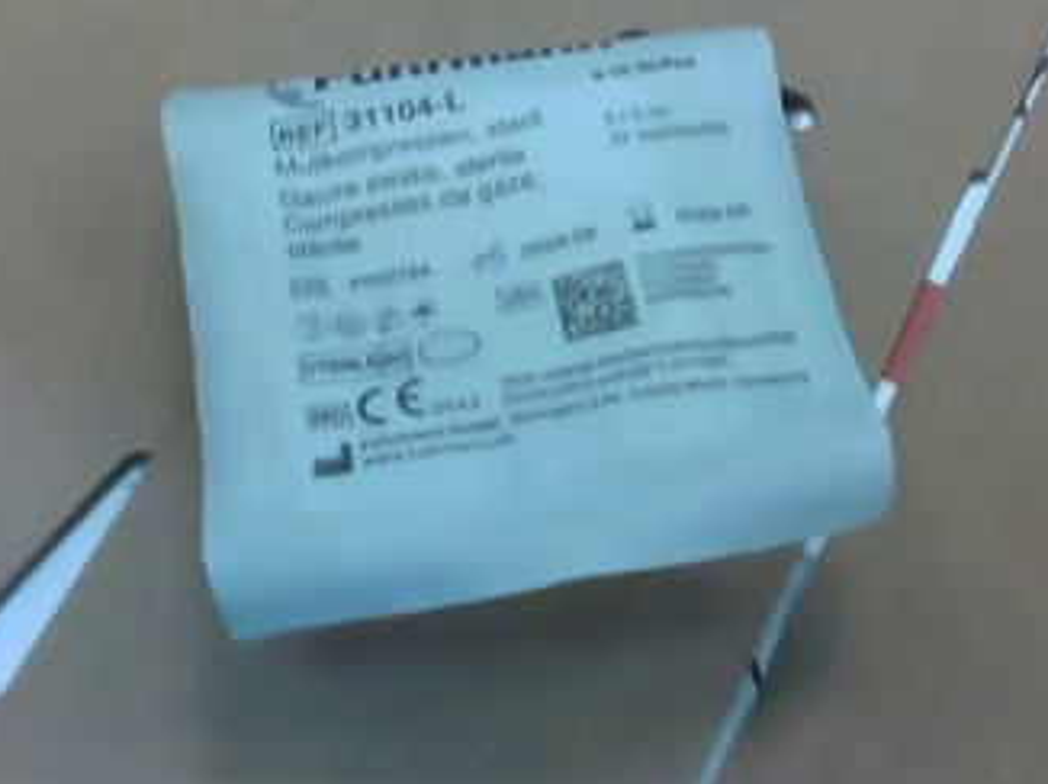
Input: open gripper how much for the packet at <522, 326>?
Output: Approximately 69 millimeters
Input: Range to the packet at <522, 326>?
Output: Approximately 213 millimeters
